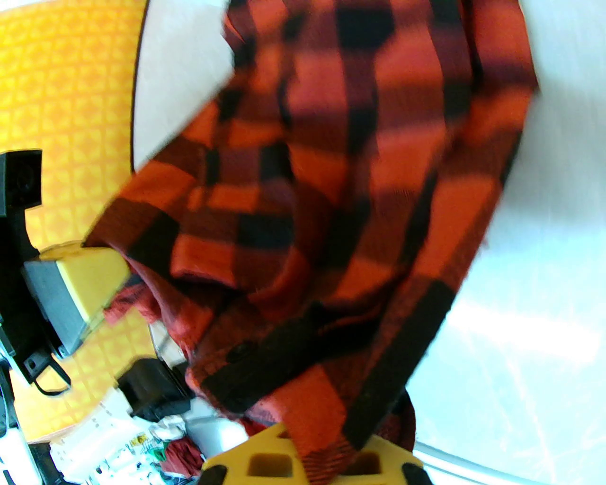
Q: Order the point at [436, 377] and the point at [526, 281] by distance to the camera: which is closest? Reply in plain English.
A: Of the point at [526, 281] and the point at [436, 377], the one nearer the lens is the point at [526, 281].
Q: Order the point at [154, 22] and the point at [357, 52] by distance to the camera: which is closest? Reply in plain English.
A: Of the point at [357, 52] and the point at [154, 22], the one nearer the lens is the point at [357, 52].
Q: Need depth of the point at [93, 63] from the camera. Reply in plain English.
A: From the viewpoint of this photo, the point at [93, 63] is 17.3 inches away.
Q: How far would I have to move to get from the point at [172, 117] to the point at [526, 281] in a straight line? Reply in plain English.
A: The actual distance between the point at [172, 117] and the point at [526, 281] is close to 17.9 inches.
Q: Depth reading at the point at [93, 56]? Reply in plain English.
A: The distance from the camera to the point at [93, 56] comes out to 17.1 inches.
